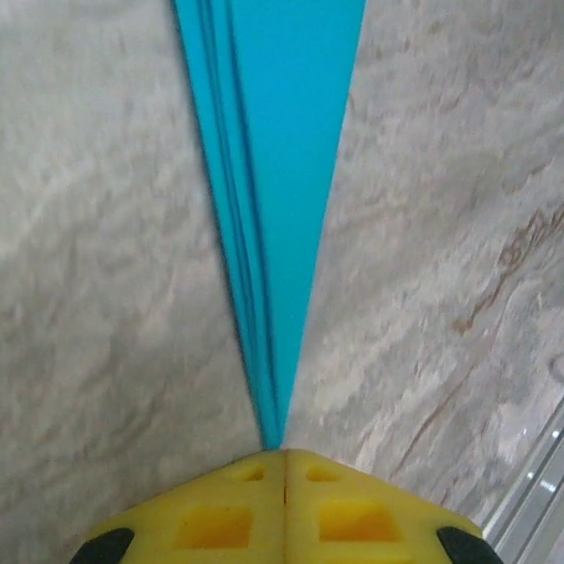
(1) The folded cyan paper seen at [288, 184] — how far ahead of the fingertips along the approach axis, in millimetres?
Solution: 12
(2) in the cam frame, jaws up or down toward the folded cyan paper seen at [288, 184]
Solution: up
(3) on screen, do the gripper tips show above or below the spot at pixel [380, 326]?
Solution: below
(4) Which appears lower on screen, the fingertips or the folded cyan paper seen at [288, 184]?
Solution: the fingertips
